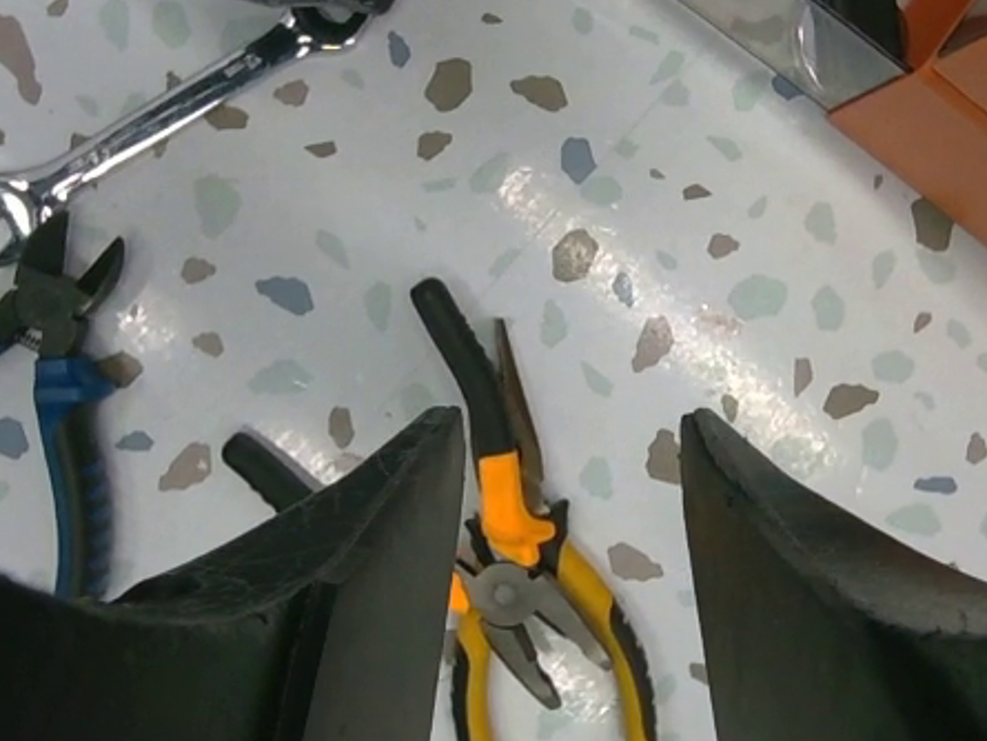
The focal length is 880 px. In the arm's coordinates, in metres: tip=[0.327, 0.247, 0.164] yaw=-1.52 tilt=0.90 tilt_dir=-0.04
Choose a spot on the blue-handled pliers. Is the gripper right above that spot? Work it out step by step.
Blue-handled pliers: at (38, 316)
Spot straight below the gripper: (525, 380)
Gap right in the image ~ -0.151 m
Gap up in the image ~ 0.022 m
Image right, in the arm's axes = (cos(yaw), sin(yaw)) = (cos(-1.52), sin(-1.52)) = (0.051, -0.999)
Image up, in the arm's axes = (-sin(yaw), cos(yaw)) = (0.999, 0.051)
Move = gap right * image right + gap up * image up = -0.151 * (0.051, -0.999) + 0.022 * (0.999, 0.051) = (0.014, 0.152) m
New position = tip + move = (0.327, 0.247) + (0.014, 0.152) = (0.341, 0.399) m
Distance to move = sqrt(0.014**2 + 0.152**2) = 0.153 m
Lined up (within 0.02 m)? 0.153 >= 0.02, so no
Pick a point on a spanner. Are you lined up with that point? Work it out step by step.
Spanner: at (23, 196)
Spot straight below the gripper: (525, 380)
Gap right in the image ~ -0.162 m
Gap up in the image ~ 0.061 m
Image right, in the arm's axes = (cos(yaw), sin(yaw)) = (cos(-1.52), sin(-1.52)) = (0.051, -0.999)
Image up, in the arm's axes = (-sin(yaw), cos(yaw)) = (0.999, 0.051)
Move = gap right * image right + gap up * image up = -0.162 * (0.051, -0.999) + 0.061 * (0.999, 0.051) = (0.053, 0.165) m
New position = tip + move = (0.327, 0.247) + (0.053, 0.165) = (0.380, 0.412) m
Distance to move = sqrt(0.053**2 + 0.165**2) = 0.173 m
Lined up (within 0.02 m)? 0.173 >= 0.02, so no
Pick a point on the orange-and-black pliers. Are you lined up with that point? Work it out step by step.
Orange-and-black pliers: at (522, 533)
Spot straight below the gripper: (525, 380)
Gap right in the image ~ -0.002 m
Gap up in the image ~ -0.047 m
Image right, in the arm's axes = (cos(yaw), sin(yaw)) = (cos(-1.52), sin(-1.52)) = (0.051, -0.999)
Image up, in the arm's axes = (-sin(yaw), cos(yaw)) = (0.999, 0.051)
Move = gap right * image right + gap up * image up = -0.002 * (0.051, -0.999) + (-0.047) * (0.999, 0.051) = (-0.047, 0.000) m
New position = tip + move = (0.327, 0.247) + (-0.047, 0.000) = (0.280, 0.247) m
Distance to move = sqrt((-0.047)**2 + 0.000**2) = 0.047 m
Lined up (within 0.02 m)? 0.047 >= 0.02, so no
